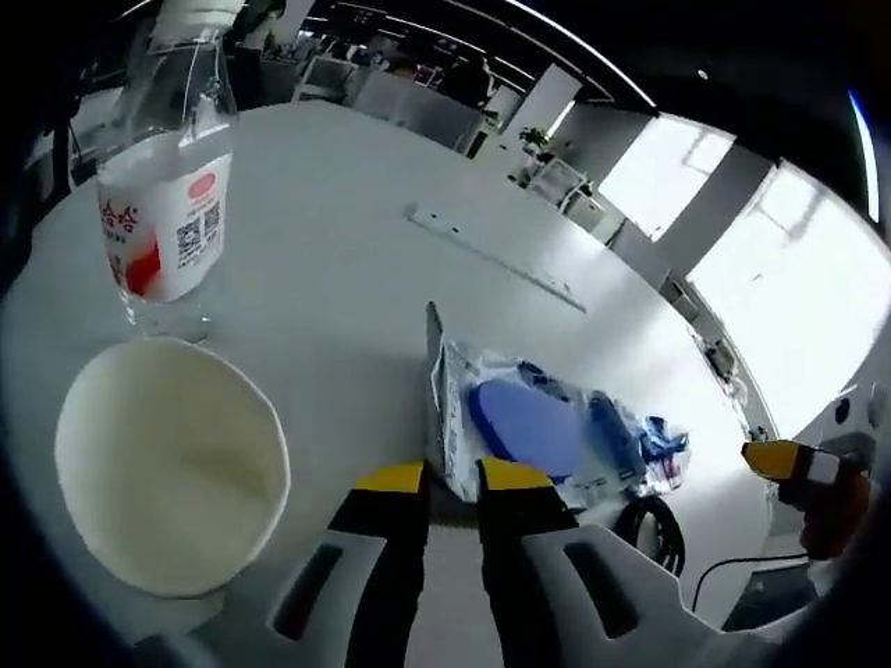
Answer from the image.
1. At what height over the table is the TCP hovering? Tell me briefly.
The fingertips are 4.0 cm off the table.
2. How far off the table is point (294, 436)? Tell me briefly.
Point (294, 436) is 0.0 cm above the table.
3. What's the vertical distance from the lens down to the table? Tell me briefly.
The lens's height over the table is 15.1 cm.
